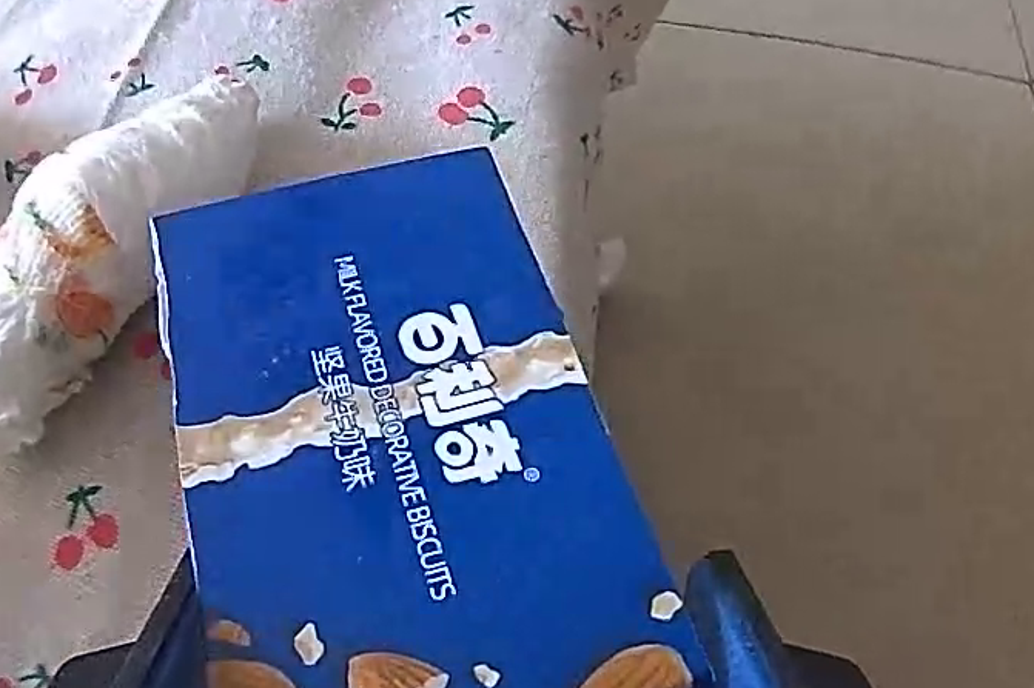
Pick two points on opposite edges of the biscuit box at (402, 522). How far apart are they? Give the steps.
True size ≈ 5.3 cm
Endpoints: (194, 570), (622, 473)
Apparent size = √((622 − 194)² + (570 − 473)²) = 439 px
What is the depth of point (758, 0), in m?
0.664
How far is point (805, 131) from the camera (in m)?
0.603
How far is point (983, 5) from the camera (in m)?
0.655
